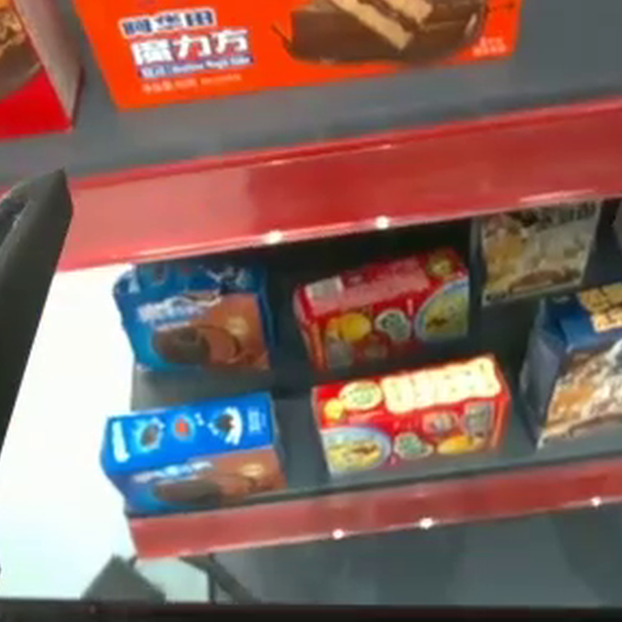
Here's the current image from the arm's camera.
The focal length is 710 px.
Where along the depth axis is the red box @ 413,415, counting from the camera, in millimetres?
Depth: 527 millimetres.
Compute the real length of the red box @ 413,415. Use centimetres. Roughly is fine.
It's about 14 centimetres long.
